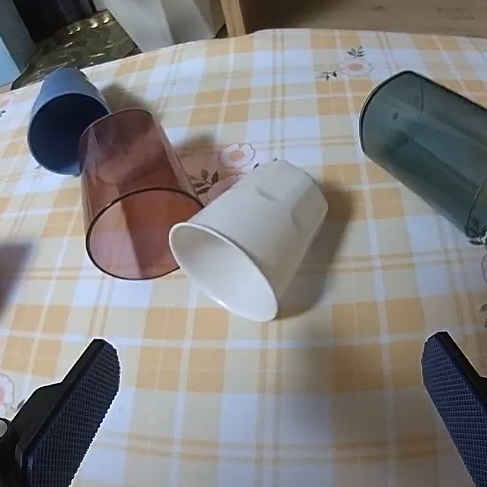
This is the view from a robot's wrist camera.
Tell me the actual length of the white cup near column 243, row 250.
approx. 3.2 inches
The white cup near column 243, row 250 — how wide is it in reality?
approx. 2.1 inches
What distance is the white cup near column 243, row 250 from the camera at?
approx. 6.7 inches
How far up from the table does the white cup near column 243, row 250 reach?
approx. 2.4 inches
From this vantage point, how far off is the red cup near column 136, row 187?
approx. 7.6 inches
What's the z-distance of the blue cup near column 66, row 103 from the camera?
approx. 11.4 inches
